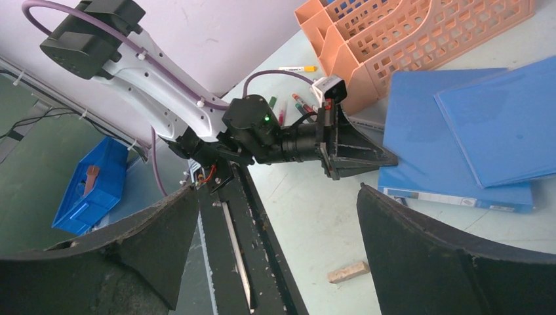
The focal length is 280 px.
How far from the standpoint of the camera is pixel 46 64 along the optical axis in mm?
732

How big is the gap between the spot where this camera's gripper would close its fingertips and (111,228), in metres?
0.08

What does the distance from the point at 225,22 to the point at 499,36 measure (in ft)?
2.14

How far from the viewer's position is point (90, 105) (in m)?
0.83

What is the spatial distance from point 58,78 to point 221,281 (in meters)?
0.71

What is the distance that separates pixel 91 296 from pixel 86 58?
372mm

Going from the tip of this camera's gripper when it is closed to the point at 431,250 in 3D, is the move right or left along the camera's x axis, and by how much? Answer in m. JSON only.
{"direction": "right", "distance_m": 0.043}

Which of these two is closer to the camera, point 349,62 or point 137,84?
point 137,84

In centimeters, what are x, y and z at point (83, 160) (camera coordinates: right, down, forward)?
(-68.3, 1.0, 97.2)

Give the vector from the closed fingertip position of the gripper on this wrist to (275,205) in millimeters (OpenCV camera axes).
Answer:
(-7, 71, 376)

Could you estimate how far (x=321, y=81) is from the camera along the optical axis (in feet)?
1.47

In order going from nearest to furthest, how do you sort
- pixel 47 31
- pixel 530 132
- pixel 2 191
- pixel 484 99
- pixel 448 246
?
pixel 448 246 < pixel 530 132 < pixel 484 99 < pixel 47 31 < pixel 2 191

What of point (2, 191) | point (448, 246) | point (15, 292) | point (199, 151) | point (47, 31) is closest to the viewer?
point (15, 292)

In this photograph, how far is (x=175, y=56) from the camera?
820 millimetres

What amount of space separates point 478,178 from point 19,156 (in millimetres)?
1366

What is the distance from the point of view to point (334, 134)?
0.39m

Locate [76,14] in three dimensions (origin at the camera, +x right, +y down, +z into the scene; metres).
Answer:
(-0.247, -0.174, 0.339)

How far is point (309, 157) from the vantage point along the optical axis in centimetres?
41.3

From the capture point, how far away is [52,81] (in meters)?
0.76

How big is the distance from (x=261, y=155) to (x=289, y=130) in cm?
5.6

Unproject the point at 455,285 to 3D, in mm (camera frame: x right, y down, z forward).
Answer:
(42, 30, 67)

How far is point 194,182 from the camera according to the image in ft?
2.31

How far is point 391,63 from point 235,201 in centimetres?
39.1

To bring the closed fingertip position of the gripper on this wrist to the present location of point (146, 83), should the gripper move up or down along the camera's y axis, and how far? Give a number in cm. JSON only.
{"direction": "up", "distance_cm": 11.5}

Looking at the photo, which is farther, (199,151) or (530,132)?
(199,151)

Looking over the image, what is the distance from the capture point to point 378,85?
0.49 metres

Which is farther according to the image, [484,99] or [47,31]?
[47,31]
